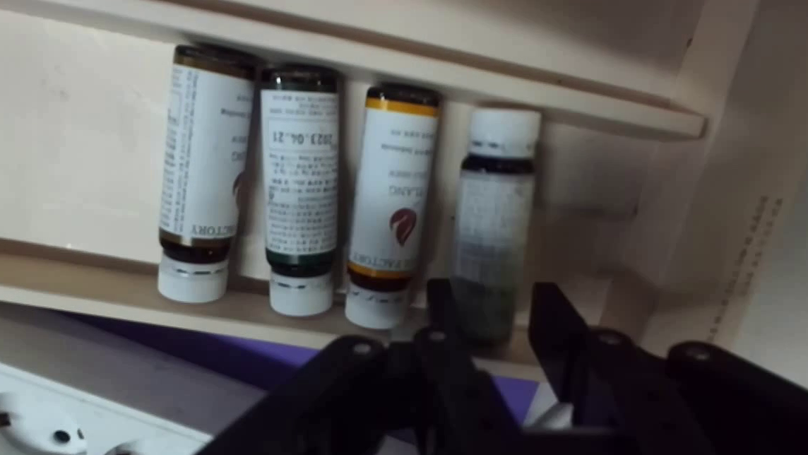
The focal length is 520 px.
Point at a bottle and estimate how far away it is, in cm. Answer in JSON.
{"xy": [494, 205], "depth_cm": 16.1}
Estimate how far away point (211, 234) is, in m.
0.164
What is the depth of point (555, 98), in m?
0.157
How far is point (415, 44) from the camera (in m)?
0.170
